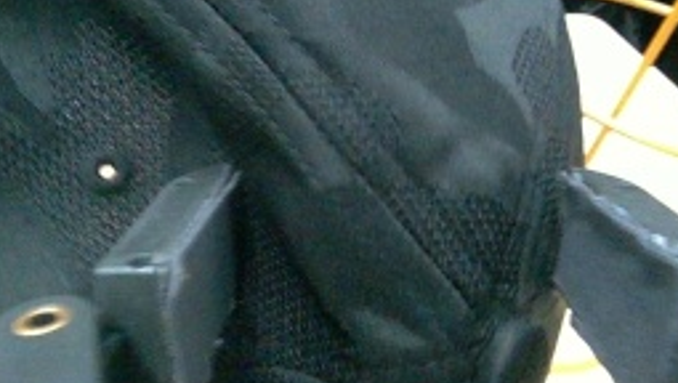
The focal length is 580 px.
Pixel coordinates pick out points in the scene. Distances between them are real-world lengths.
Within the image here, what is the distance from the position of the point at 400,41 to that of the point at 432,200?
29mm

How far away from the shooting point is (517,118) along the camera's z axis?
3.77 inches

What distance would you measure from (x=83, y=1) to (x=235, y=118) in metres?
0.028

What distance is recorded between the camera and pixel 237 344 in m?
0.095

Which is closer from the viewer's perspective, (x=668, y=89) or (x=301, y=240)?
(x=301, y=240)

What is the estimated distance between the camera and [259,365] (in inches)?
3.73

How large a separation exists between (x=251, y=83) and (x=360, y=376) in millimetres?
52

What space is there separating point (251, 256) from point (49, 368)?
0.126 ft

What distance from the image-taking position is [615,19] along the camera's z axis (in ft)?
5.051

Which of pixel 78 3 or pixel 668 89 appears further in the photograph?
pixel 668 89

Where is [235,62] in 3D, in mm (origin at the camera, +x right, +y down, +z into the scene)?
(-18, -22, 98)

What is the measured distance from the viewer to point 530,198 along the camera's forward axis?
96 millimetres

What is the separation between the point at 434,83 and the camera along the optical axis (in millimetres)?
90

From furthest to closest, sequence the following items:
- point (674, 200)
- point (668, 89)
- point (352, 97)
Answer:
point (668, 89)
point (674, 200)
point (352, 97)

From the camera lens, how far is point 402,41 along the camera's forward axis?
0.320ft

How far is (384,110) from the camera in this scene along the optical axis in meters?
0.086

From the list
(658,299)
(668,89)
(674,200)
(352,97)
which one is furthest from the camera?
(668,89)

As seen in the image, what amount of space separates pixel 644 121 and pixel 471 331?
57.3 cm

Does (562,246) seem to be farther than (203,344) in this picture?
Yes

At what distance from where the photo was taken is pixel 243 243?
92 mm

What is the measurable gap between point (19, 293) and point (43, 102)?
32 millimetres

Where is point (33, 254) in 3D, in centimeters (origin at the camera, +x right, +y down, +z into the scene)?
(-5.0, 1.0, 9.5)

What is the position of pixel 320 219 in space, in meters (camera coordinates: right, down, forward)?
(-0.003, 0.004, 0.087)
